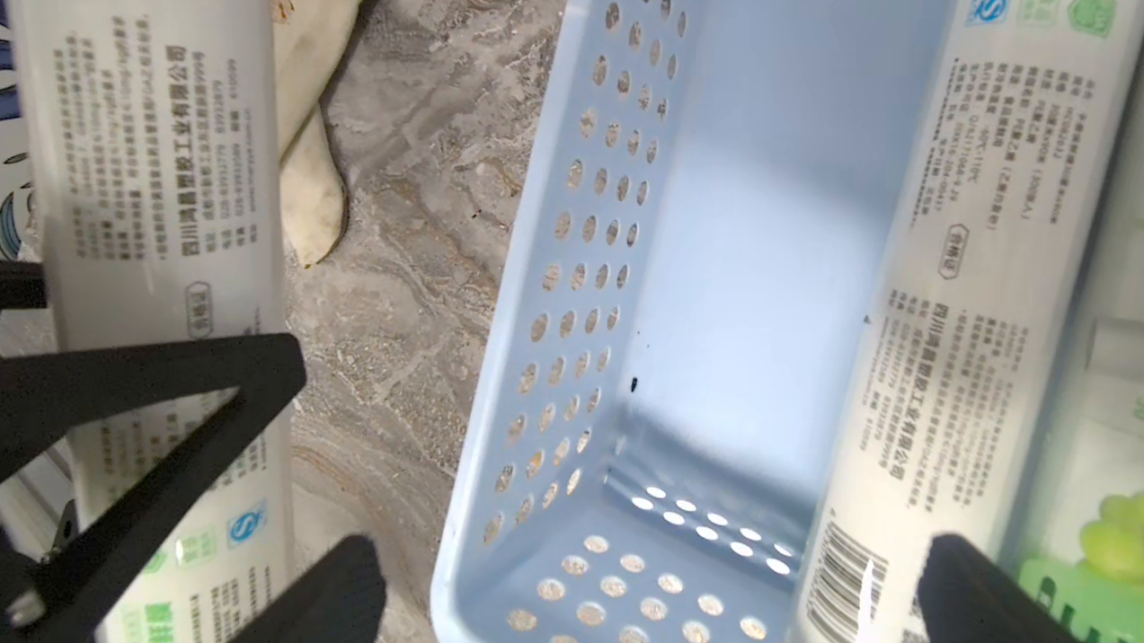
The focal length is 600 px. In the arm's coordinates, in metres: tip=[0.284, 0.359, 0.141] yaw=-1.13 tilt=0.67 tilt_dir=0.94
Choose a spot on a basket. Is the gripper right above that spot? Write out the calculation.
Basket: pixel (615, 121)
Where the gripper would land: (795, 428)
Gap right in the picture ≈ -0.049 m
Gap up in the picture ≈ 0.096 m
Picture right, in the arm's axes = (cos(yaw), sin(yaw)) = (cos(-1.13), sin(-1.13)) = (0.427, -0.904)
Picture up, in the arm's axes = (-sin(yaw), cos(yaw)) = (0.904, 0.427)
Move = gap right × picture right + gap up × picture up = -0.049 × (0.427, -0.904) + 0.096 × (0.904, 0.427) = (0.066, 0.085) m
Goal = tip + move = (0.284, 0.359) + (0.066, 0.085) = (0.350, 0.444) m
Distance to move = √(0.066² + 0.085²) = 0.108 m
Lined up (within 0.02 m)? 0.108 ≥ 0.02, so no
